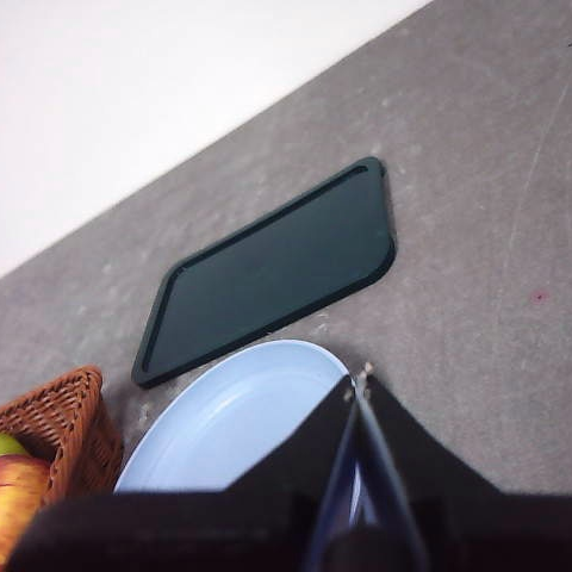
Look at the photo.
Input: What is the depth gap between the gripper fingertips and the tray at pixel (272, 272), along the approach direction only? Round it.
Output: 13 inches.
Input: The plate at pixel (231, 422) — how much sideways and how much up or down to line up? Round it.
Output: Left by 4 inches and down by 6 inches.
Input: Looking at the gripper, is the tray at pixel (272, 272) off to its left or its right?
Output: Left.
